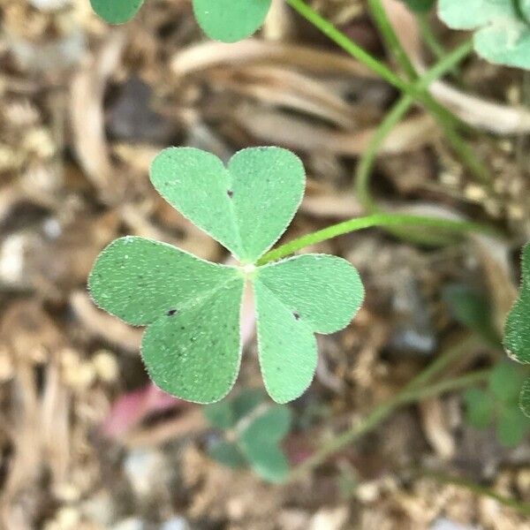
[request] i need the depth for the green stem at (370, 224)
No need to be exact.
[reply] The depth is 4 inches.
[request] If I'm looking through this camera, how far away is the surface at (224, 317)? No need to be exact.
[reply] Depth: 4 inches.
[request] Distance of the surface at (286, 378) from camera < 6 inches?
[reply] yes
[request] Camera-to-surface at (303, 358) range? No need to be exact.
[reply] The depth is 3 inches.
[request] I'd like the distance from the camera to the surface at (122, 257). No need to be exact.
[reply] 3 inches from the camera.
